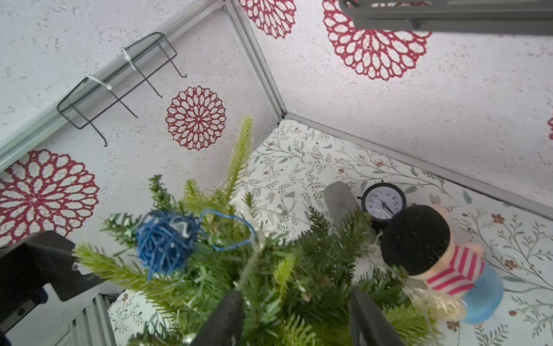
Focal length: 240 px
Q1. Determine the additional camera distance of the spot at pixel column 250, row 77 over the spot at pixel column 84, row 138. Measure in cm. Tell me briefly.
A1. It's 20.6cm farther away.

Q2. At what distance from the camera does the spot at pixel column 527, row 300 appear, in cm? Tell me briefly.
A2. Close to 32.7cm.

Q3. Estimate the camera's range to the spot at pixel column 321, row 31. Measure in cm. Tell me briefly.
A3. It's 49.8cm away.

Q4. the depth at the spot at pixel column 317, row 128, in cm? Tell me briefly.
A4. Roughly 73.8cm from the viewpoint.

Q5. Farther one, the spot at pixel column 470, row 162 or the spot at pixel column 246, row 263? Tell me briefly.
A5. I'd go with the spot at pixel column 470, row 162.

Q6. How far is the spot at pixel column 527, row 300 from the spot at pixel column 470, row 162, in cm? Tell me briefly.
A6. Estimated: 24.0cm.

